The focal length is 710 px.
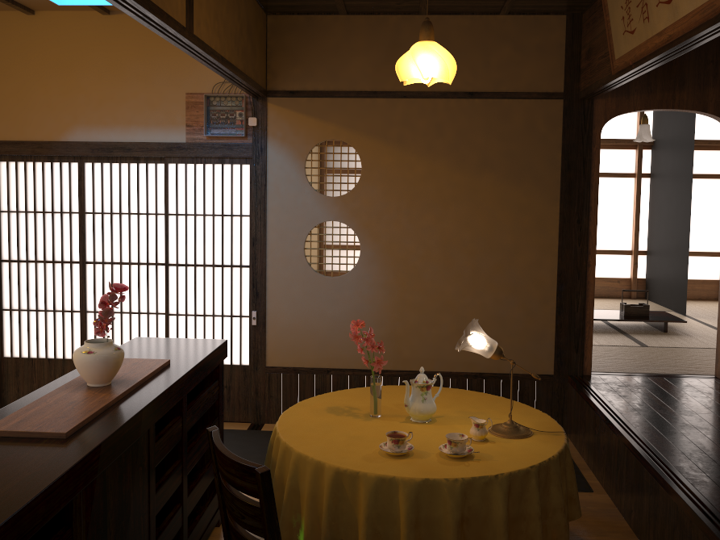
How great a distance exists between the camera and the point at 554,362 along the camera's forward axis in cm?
528

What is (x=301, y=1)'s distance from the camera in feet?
15.8

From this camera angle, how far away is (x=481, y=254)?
5.24 m

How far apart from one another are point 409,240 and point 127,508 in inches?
125

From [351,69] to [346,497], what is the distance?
3.33 m

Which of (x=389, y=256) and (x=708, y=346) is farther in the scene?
(x=708, y=346)

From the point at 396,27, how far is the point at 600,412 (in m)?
2.97

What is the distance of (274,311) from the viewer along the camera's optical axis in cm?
537

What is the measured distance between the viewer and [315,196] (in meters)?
5.26

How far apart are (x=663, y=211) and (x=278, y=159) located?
5541 millimetres

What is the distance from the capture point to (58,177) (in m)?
7.56

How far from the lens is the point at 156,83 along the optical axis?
5.25m

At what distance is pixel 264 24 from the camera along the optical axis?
507 centimetres

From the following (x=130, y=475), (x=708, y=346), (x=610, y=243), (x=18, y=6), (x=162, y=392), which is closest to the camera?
(x=130, y=475)

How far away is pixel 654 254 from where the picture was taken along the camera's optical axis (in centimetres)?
904

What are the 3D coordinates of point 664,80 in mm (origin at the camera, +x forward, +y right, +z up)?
(5030, 2161, 1343)

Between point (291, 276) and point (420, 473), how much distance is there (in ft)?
9.22

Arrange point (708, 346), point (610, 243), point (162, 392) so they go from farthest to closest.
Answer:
point (610, 243)
point (708, 346)
point (162, 392)

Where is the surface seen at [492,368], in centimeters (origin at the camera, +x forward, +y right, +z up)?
(531, 98, -73)

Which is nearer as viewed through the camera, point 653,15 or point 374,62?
point 653,15

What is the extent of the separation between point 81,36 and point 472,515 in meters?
4.43

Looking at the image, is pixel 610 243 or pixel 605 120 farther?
pixel 610 243

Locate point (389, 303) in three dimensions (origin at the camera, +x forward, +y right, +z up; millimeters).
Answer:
(5310, 215, -244)
